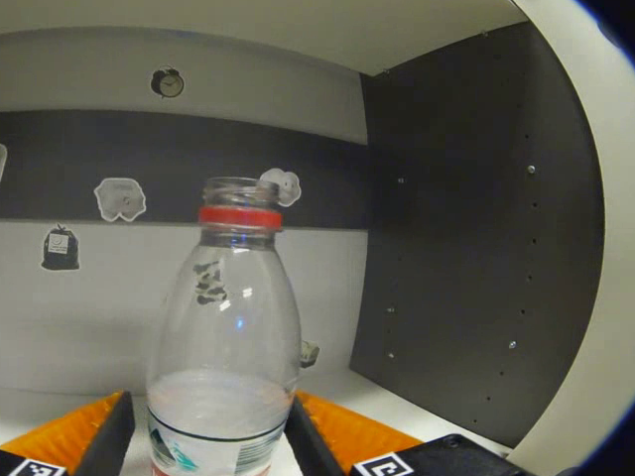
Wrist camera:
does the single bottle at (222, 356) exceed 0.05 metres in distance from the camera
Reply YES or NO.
YES
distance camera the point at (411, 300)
33.2 centimetres
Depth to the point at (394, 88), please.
34.1 centimetres
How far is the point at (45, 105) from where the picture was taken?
17.9 centimetres
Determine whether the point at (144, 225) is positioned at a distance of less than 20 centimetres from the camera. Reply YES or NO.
NO
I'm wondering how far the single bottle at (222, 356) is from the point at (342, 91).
37.1 centimetres
